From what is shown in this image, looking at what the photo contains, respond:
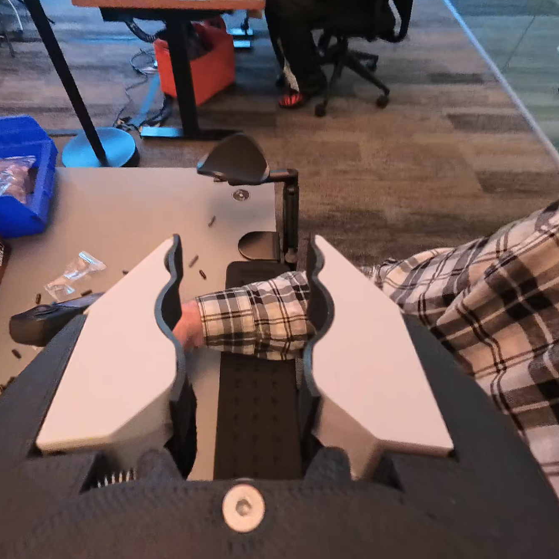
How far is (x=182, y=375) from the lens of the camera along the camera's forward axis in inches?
2.88

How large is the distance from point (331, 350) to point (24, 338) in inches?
10.88

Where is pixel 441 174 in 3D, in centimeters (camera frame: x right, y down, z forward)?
(80.8, -53.7, 179.8)

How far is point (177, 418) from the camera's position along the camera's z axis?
0.071m

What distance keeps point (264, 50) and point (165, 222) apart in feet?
7.778

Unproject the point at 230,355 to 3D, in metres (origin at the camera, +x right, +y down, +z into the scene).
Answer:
(-0.069, 0.101, 0.448)

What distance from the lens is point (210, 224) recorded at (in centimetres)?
59.0

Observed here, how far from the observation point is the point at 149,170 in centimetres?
65.3

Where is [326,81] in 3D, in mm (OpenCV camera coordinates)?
(261, -1167, 2001)

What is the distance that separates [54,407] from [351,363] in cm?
6.3

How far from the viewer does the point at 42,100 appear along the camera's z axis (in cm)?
196.2

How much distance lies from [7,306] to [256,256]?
0.393 meters

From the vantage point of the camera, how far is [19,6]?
2.560 m

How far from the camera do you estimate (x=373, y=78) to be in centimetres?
202.4

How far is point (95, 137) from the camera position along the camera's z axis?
1551 mm

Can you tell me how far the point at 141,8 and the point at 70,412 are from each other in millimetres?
1750

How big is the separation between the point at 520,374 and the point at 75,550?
264mm

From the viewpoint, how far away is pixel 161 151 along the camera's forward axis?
5.751 feet
